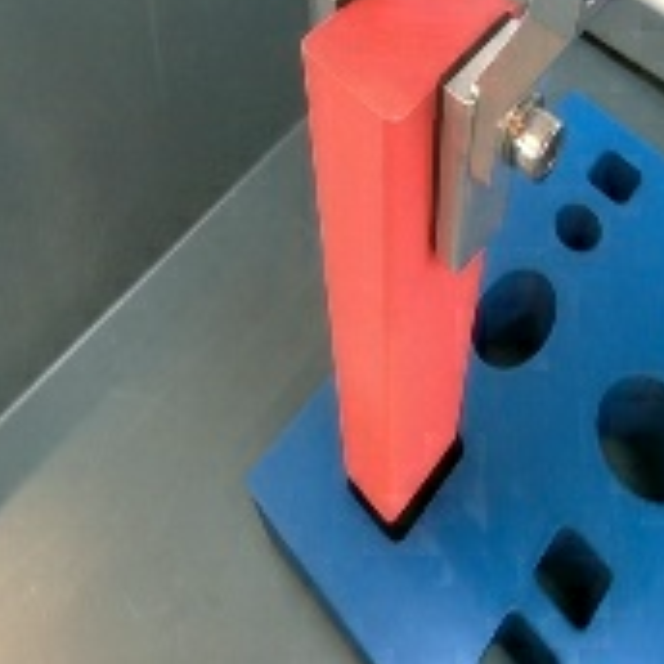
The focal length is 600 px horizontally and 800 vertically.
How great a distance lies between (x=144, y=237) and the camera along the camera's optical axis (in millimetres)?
347

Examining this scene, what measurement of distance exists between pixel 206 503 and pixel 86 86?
16.2 centimetres

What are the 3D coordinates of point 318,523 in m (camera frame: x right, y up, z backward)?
(-0.005, -0.055, -0.235)

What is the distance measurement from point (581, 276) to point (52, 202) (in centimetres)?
25.6

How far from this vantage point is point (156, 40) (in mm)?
313

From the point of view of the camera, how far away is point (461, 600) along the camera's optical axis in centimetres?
21.8

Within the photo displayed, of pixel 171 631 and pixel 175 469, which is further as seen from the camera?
pixel 175 469

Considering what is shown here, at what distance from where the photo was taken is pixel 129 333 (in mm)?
337

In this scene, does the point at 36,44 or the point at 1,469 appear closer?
the point at 36,44

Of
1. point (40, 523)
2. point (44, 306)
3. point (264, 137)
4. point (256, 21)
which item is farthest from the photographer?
point (264, 137)

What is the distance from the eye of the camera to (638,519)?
22.2cm

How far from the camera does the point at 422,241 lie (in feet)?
0.445

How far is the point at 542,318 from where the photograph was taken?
28.4cm

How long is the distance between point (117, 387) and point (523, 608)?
21.7 cm

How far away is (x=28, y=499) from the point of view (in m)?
0.304

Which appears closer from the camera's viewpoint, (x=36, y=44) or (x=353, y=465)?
(x=353, y=465)

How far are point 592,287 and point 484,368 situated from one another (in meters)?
0.060

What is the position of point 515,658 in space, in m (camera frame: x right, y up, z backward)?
(0.076, -0.101, -0.245)

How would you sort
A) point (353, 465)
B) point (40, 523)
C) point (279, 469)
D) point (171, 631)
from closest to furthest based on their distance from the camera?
1. point (353, 465)
2. point (279, 469)
3. point (171, 631)
4. point (40, 523)

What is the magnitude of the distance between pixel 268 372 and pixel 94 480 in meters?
0.092

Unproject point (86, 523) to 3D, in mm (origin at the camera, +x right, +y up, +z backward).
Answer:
(-115, -68, -297)

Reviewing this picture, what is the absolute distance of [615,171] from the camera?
0.298 metres

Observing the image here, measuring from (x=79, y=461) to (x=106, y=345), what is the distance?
0.050m
